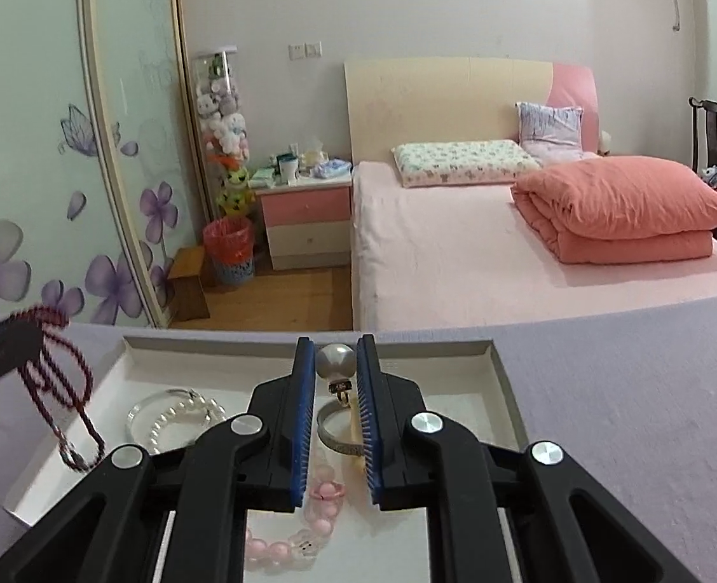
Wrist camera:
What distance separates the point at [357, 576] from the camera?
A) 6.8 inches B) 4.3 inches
A) 6.8 inches
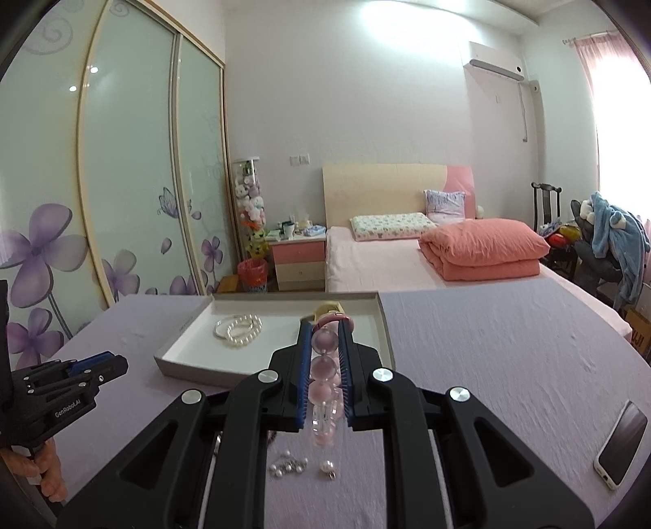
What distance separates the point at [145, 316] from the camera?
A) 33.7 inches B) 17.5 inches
B) 17.5 inches
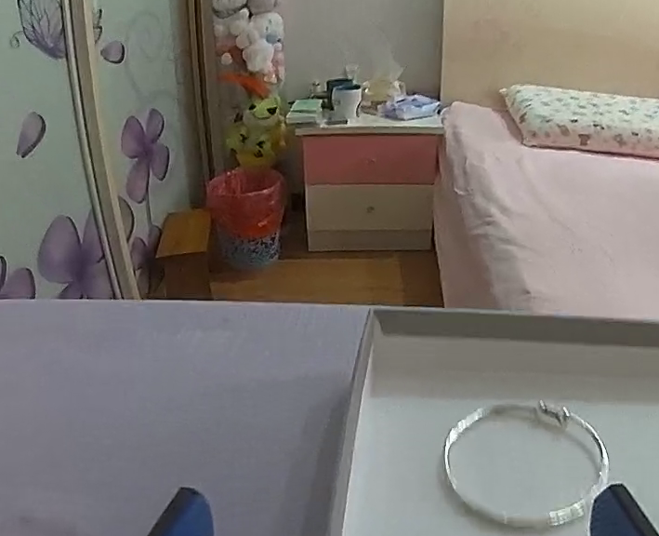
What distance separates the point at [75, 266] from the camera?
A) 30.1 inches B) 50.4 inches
B) 50.4 inches
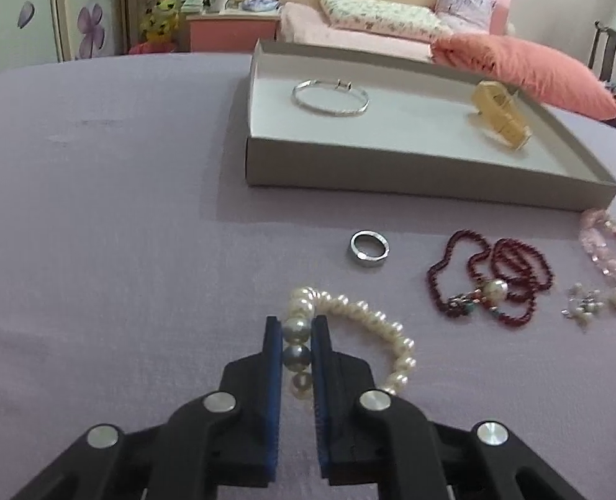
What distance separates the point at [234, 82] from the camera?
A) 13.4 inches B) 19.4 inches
A) 13.4 inches
